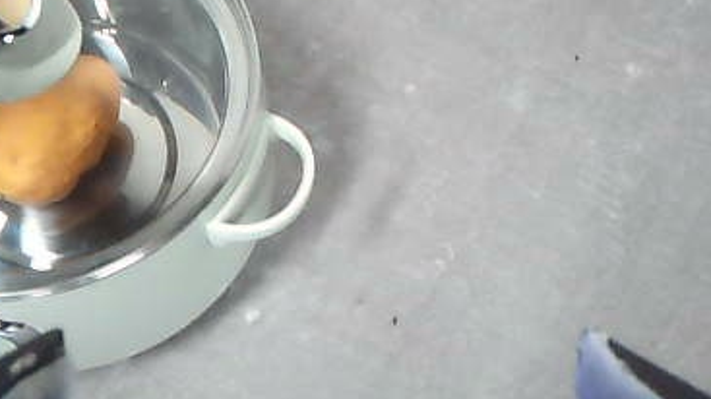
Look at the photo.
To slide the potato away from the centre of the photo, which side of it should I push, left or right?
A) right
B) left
A
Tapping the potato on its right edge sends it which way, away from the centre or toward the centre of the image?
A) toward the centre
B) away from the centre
B
